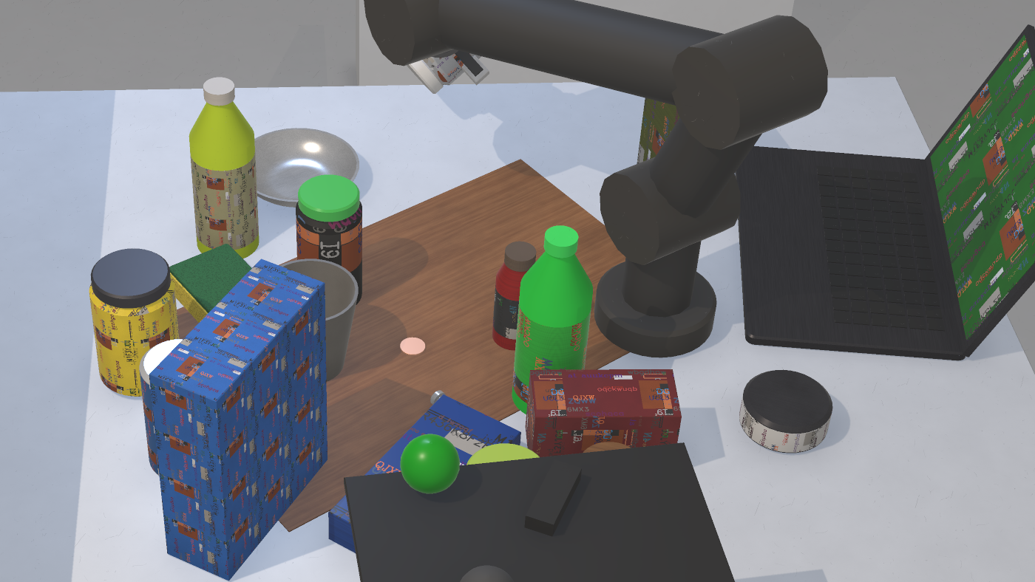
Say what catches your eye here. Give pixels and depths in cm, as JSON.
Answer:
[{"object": "box", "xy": [600, 409], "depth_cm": 164.5}, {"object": "can", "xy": [785, 411], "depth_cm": 171.5}]

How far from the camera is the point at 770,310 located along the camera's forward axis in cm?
185.8

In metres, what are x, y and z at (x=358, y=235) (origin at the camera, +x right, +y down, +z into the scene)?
(-0.154, -0.054, 1.783)

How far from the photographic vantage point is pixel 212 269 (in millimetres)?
1819

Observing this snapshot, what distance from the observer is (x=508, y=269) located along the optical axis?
1754mm

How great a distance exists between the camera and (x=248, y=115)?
6.825ft

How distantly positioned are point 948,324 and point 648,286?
321 millimetres

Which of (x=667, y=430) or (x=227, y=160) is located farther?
(x=227, y=160)

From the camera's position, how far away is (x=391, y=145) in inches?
80.85

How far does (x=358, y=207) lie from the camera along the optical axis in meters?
1.766

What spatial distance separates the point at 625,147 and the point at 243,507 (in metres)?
0.727

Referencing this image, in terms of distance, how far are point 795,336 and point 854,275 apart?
0.122 meters

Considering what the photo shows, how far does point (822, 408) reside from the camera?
5.645 ft

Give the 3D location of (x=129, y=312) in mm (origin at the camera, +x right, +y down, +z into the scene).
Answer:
(-350, 19, 1654)

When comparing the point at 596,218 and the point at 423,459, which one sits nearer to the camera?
the point at 423,459

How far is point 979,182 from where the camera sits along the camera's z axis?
1925mm

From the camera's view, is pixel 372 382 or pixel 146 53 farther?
pixel 146 53

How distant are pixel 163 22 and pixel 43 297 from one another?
1.920m
